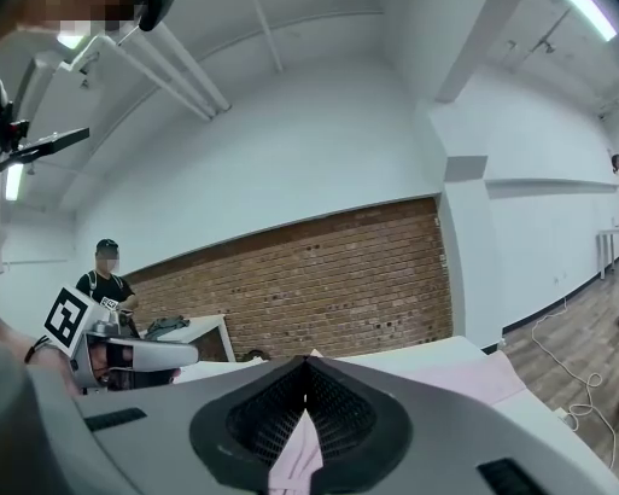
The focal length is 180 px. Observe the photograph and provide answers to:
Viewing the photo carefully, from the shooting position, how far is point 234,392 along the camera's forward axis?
57mm

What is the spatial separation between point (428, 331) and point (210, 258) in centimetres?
213.2

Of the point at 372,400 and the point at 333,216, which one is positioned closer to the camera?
the point at 372,400

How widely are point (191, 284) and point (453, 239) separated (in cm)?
243.0

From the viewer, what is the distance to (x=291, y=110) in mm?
1463

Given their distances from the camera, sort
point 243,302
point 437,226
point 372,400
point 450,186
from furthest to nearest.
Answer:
point 243,302 → point 437,226 → point 450,186 → point 372,400

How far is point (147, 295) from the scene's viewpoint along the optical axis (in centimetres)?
176.0

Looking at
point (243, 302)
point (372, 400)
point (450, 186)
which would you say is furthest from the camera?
point (243, 302)

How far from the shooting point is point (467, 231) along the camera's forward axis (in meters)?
1.147

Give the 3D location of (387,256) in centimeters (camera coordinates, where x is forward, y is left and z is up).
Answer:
(141.7, -63.8, -6.6)

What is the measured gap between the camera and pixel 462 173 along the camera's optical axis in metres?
1.135

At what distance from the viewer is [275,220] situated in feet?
4.712

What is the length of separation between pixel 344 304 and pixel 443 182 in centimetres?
124.8

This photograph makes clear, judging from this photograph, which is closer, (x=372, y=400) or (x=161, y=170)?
(x=372, y=400)

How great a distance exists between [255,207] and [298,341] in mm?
1218

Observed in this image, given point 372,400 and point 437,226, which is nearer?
point 372,400

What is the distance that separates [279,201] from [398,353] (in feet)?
4.262

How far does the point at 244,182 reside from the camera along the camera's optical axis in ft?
4.877

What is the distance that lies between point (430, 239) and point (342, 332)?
1084 millimetres

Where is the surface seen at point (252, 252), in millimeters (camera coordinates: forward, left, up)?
(1578, 505, -44)

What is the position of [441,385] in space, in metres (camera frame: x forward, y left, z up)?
(0.284, -0.298, -0.297)

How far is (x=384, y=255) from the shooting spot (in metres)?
1.422

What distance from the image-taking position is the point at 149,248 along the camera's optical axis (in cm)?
162.8
